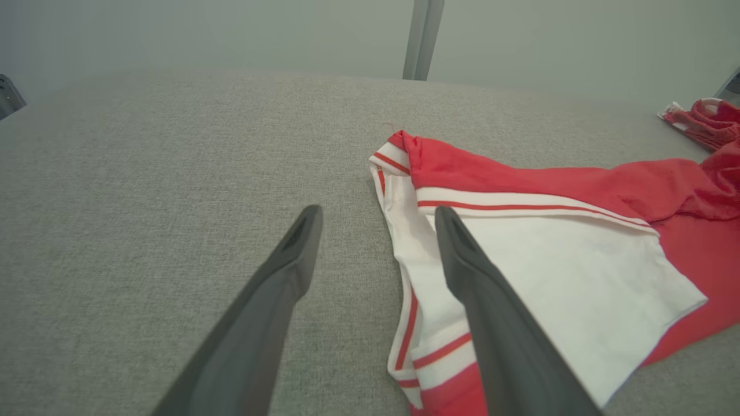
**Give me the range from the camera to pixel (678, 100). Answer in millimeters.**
Around 874 millimeters

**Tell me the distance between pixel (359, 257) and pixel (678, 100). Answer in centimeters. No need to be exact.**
Around 128 centimeters

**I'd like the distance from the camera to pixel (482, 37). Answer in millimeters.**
Around 694 millimeters

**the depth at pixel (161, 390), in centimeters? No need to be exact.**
Around 12 centimeters

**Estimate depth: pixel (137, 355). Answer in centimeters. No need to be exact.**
Around 13 centimeters

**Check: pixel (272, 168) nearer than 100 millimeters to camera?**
No

